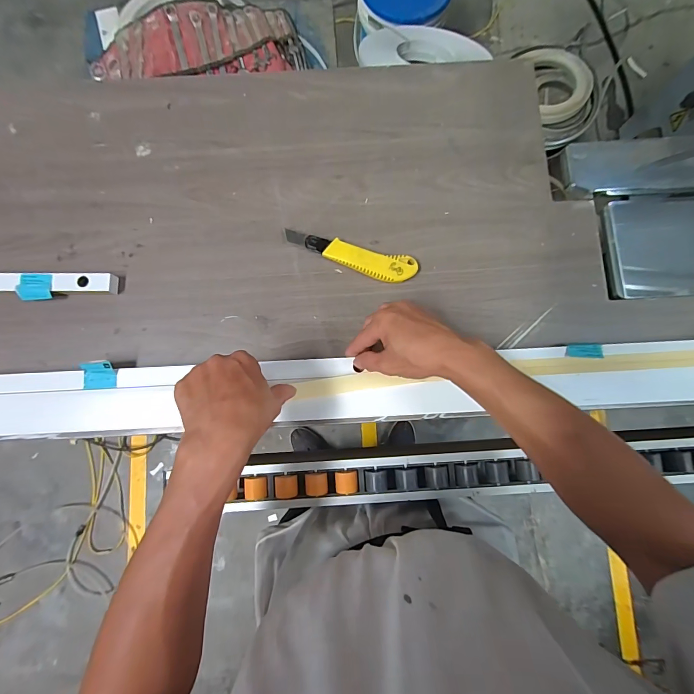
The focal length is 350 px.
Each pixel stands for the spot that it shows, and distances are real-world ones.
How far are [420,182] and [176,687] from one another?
568mm

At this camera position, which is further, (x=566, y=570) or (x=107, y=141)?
(x=566, y=570)

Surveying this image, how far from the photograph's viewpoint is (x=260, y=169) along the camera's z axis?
49.2 centimetres

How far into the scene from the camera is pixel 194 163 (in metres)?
0.492

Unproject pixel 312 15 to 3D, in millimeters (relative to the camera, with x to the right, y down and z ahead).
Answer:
(-80, -766, 821)

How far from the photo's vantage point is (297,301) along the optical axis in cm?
46.3

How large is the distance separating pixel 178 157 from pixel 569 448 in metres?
0.578

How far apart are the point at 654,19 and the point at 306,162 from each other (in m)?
1.947

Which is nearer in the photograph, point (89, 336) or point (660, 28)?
point (89, 336)

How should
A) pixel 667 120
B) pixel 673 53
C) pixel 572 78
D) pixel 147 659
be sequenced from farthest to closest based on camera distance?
pixel 673 53 → pixel 667 120 → pixel 572 78 → pixel 147 659

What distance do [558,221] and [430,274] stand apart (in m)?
0.183

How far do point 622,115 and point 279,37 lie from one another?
1445 mm

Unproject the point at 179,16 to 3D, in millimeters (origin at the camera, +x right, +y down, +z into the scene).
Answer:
(-343, -676, 726)

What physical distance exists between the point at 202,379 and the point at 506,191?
0.449m

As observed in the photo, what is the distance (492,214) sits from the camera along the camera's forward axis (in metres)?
0.475

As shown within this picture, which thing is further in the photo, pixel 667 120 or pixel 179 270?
pixel 667 120

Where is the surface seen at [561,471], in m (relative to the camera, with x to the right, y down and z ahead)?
(0.183, 0.106, 0.302)

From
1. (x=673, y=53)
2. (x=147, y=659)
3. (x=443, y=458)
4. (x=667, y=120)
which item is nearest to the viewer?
(x=147, y=659)

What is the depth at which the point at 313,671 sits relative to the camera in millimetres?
235

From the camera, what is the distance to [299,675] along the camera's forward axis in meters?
0.236

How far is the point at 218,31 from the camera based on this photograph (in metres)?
0.748

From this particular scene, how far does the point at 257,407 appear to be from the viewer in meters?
0.308

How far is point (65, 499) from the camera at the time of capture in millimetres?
1324
